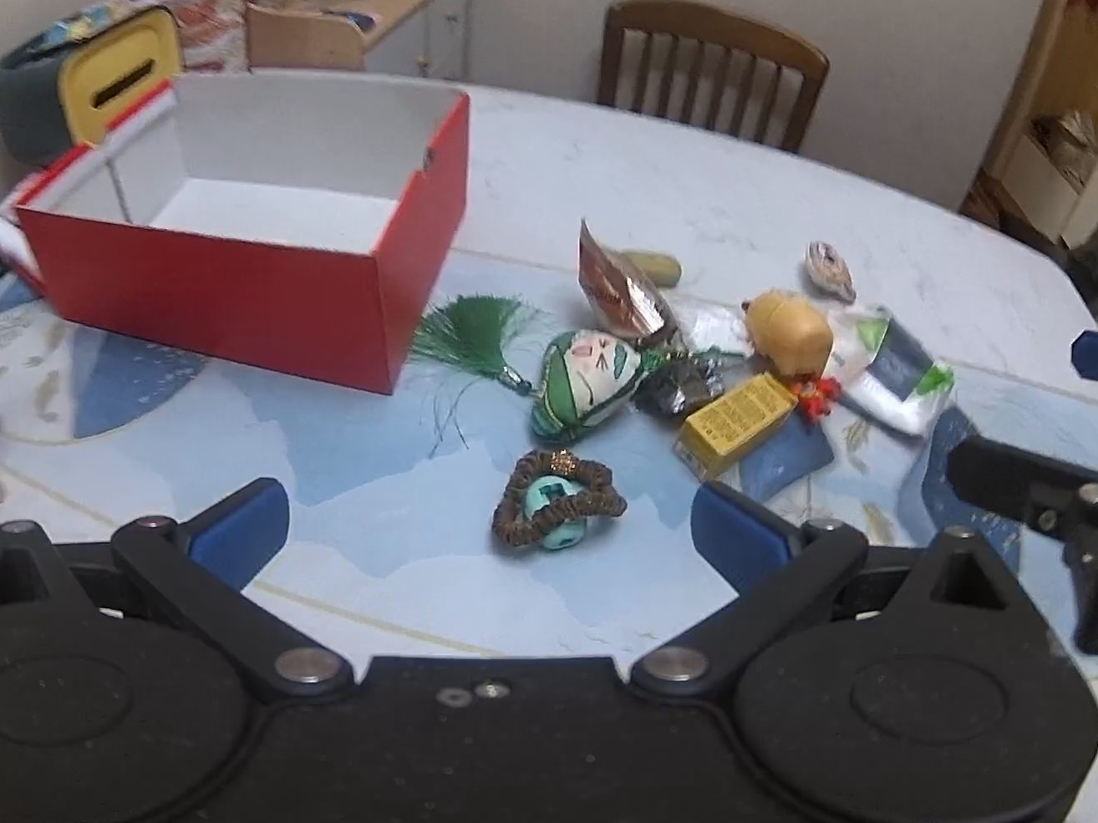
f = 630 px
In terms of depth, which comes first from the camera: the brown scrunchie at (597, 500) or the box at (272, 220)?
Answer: I'd say the brown scrunchie.
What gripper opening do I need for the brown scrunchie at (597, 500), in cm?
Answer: Around 7 cm across.
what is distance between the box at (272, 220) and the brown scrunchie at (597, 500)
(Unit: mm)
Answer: Close to 362 mm.
